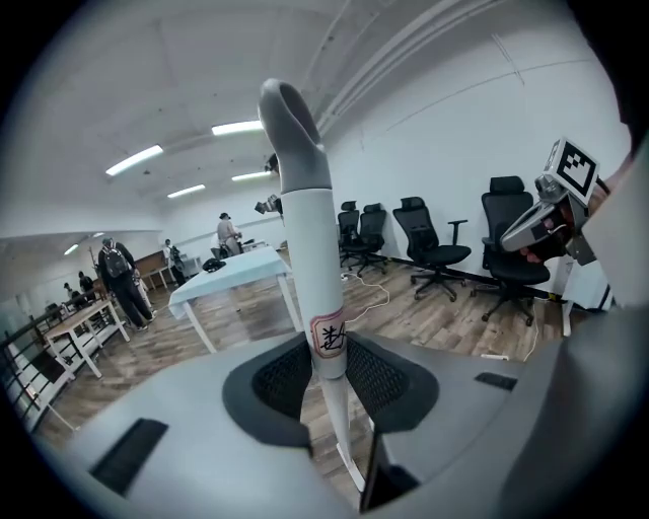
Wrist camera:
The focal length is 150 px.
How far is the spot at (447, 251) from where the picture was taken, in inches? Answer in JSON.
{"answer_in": 52.1}
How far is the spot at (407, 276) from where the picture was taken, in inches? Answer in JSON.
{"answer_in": 78.5}
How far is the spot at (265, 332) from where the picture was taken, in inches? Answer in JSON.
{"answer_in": 56.2}
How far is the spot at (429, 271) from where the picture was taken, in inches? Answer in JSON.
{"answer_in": 76.1}
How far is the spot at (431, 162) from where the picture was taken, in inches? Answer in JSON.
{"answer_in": 59.0}
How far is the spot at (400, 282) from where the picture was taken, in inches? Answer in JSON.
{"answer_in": 74.0}
